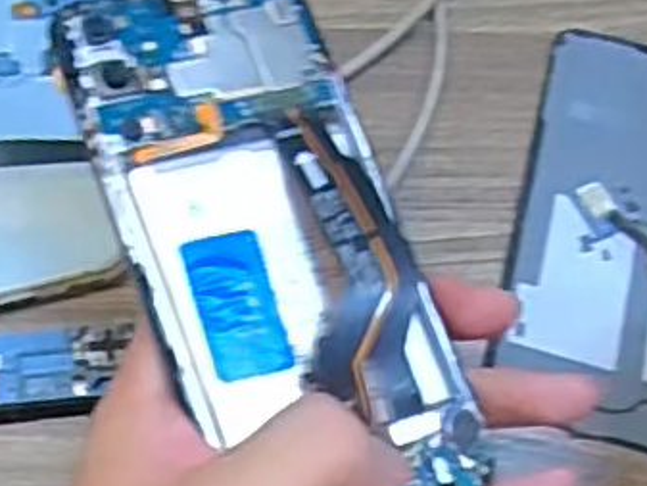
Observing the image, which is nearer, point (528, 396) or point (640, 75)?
point (528, 396)

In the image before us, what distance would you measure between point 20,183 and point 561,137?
0.610ft

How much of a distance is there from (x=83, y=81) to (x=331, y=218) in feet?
0.237

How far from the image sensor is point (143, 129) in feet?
0.918

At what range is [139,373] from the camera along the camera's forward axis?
264mm

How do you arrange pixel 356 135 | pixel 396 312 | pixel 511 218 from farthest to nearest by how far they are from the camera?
pixel 511 218
pixel 356 135
pixel 396 312

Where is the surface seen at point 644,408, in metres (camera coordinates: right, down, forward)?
(0.100, 0.052, 0.343)

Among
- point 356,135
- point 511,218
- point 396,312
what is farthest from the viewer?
point 511,218

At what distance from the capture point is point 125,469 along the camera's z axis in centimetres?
24.7

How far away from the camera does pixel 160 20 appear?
0.961 feet

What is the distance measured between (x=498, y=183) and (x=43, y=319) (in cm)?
15.9

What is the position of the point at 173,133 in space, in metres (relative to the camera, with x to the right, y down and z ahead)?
(-0.039, -0.028, 0.283)

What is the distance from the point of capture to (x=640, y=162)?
15.16 inches

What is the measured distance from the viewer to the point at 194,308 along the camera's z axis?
265 millimetres

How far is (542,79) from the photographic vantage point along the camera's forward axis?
39.9 centimetres

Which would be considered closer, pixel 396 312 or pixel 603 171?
pixel 396 312

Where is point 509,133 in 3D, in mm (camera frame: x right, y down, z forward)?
(65, -38, 387)

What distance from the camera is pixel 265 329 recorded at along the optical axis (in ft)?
0.882

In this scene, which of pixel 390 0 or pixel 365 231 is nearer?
pixel 365 231

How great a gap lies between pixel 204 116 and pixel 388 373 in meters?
0.082

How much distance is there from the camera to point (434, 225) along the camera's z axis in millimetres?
365

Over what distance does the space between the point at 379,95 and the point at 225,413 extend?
0.534ft

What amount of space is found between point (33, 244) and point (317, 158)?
4.36 inches
